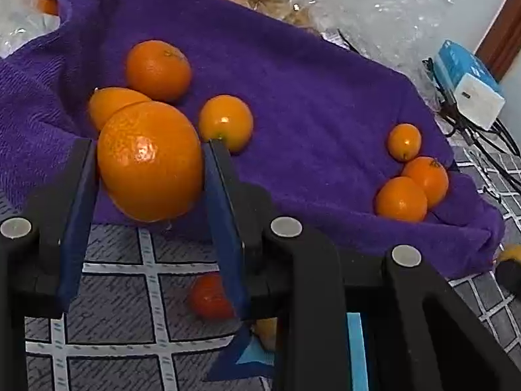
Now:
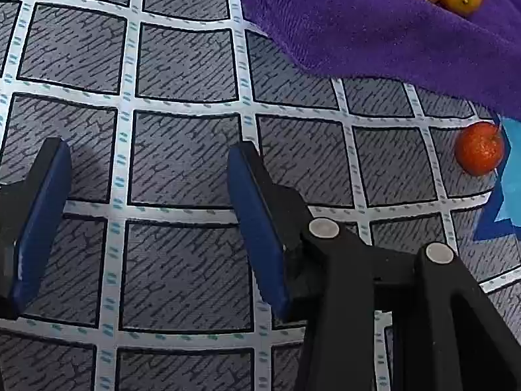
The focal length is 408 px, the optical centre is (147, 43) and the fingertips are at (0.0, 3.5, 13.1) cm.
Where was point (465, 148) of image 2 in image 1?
[201, 294]
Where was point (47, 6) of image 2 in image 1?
out of view
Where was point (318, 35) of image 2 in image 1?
[24, 189]
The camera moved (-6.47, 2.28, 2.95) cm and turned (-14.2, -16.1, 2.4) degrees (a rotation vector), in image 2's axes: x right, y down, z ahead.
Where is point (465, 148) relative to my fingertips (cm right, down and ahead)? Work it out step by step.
Match in image 1: (201, 294)
Lens distortion: too large to triangulate
Depth ≈ 12.7 cm
Right of the camera ≈ 13.2 cm
Down from the camera ≈ 4.4 cm
From the fingertips = (right, down, depth) - fingertips = (13.2, 4.4, 12.7) - (0.0, 3.5, 13.1) = (13.2, 0.9, -0.4) cm
Between the fingers? no
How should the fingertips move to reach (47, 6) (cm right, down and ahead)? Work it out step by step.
Match in image 1: out of view, so can't triangulate
Depth ≈ 15.5 cm
Right of the camera = (x - centre x) · depth / focal length = (47 - 147) · 15.5 / 408 = -3.8 cm
Down from the camera = (y - centre y) · depth / focal length = (6 - 43) · 15.5 / 408 = -1.4 cm
From the fingertips = (right, down, depth) - fingertips = (-3.8, -1.4, 15.5) - (0.0, 3.5, 13.1) = (-3.8, -4.9, 2.4) cm
Between the fingers? no
